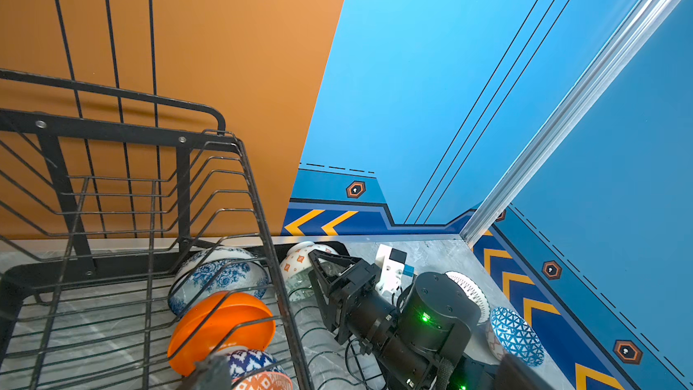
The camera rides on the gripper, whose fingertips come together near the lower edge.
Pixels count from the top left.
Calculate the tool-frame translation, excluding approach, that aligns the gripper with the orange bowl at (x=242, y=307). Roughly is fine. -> 14 cm to the left; 15 cm down
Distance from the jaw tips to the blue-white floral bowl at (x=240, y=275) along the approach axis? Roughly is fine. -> 22 cm
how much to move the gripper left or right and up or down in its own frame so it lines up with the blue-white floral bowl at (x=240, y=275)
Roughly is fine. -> 16 cm to the left; 13 cm down
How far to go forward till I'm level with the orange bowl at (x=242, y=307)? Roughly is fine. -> 18 cm
